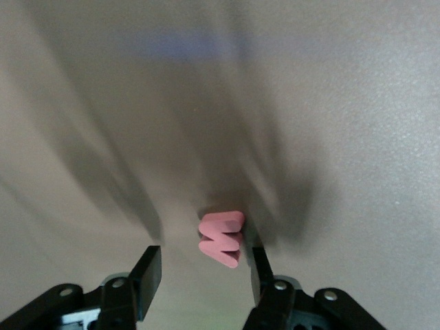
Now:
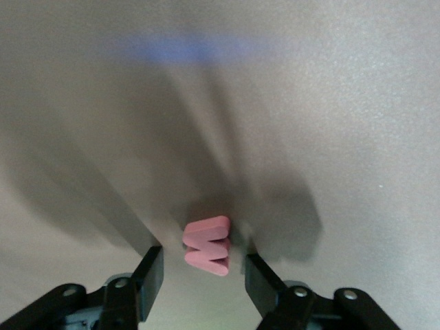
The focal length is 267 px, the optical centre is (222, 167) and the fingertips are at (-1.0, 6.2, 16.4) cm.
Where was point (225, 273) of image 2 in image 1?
[235, 266]
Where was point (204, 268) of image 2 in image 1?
[216, 258]
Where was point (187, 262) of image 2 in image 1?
[200, 250]
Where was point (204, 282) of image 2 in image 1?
[214, 273]
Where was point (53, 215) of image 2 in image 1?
[88, 192]
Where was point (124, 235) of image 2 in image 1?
[144, 221]
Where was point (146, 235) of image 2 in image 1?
[164, 222]
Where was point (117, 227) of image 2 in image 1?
[139, 213]
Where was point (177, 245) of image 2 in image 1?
[193, 233]
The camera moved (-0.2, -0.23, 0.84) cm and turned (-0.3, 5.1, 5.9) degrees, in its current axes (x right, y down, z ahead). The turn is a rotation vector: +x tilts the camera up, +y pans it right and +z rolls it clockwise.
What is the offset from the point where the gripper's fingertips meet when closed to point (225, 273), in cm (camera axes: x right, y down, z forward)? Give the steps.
In image 1: (235, 266)
Lens distortion: small
Without the rotation = (235, 266) rotated by (0.3, -5.1, -5.9) degrees = (221, 264)
Parallax in y = 264 − 273 = -9 px, too small to triangulate
Estimated depth ≈ 14.5 cm
Right of the camera = (x − centre x) × depth ÷ focal length = (225 − 222) × 14.5 ÷ 267 = 0.2 cm
Down from the camera = (y − centre y) × depth ÷ focal length = (273 − 167) × 14.5 ÷ 267 = 5.8 cm
From the fingertips = (right, down, depth) − fingertips = (0.2, 5.8, 14.5) − (-1.0, 6.2, 16.4) = (1.2, -0.4, -1.9) cm
Between the fingers? yes
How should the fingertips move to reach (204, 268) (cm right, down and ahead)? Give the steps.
In image 1: (216, 258)
Lens distortion: small
Without the rotation = (216, 258) rotated by (0.3, -5.1, -5.9) degrees = (202, 258)
Parallax in y = 258 − 268 = -10 px
Pixels from centre = 258 − 167 = 91 px
Depth = (focal length × move down − pixels from centre × move ahead) ÷ parallax = (267 × (-0.23) − 91 × 0.84) ÷ (-10) = (-61.41 − 76.44) ÷ (-10) = -137.85 ÷ (-10) = 13.8 cm
Right of the camera = (x − centre x) × depth ÷ focal length = (204 − 222) × 13.8 ÷ 267 = -0.9 cm
Down from the camera = (y − centre y) × depth ÷ focal length = (268 − 167) × 13.8 ÷ 267 = 5.2 cm
From the fingertips = (right, down, depth) − fingertips = (-0.9, 5.2, 13.8) − (-1.0, 6.2, 16.4) = (0.1, -1.0, -2.6) cm
Between the fingers? maybe
